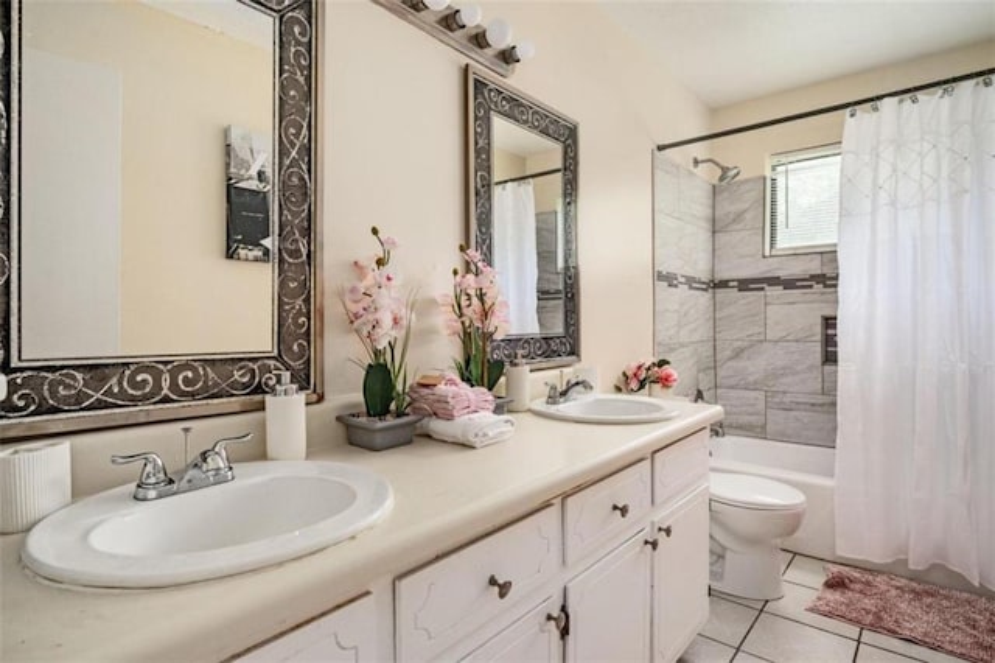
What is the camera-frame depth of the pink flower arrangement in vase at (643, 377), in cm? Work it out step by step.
Edge pixels: (615, 384), (678, 377)
Actual size parallel to the image plane ≈ 28.4 cm
Apparent size = √((678 - 615)² + (384 - 377)²) = 63 px
Focal length ≈ 520 px
Distance from the camera = focal length × actual size / apparent size = 520 × 28.4 / 63 = 234.4 cm
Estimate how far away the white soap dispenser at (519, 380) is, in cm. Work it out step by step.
Edge pixels: (518, 350), (517, 411)
Actual size parallel to the image plane ≈ 20.3 cm
Apparent size = √((518 - 517)² + (411 - 350)²) = 61 px
Distance from the camera = focal length × actual size / apparent size = 520 × 20.3 / 61 = 173.0 cm
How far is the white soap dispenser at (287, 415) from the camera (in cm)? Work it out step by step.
Edge pixels: (285, 370), (286, 460)
Actual size parallel to the image plane ≈ 18.5 cm
Apparent size = √((286 - 285)² + (460 - 370)²) = 90 px
Distance from the camera = focal length × actual size / apparent size = 520 × 18.5 / 90 = 106.9 cm
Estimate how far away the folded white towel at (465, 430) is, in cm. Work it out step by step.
Edge pixels: (418, 430), (513, 430)
Actual size parallel to the image plane ≈ 23.2 cm
Apparent size = 513 - 418 = 95 px
Distance from the camera = focal length × actual size / apparent size = 520 × 23.2 / 95 = 127.0 cm
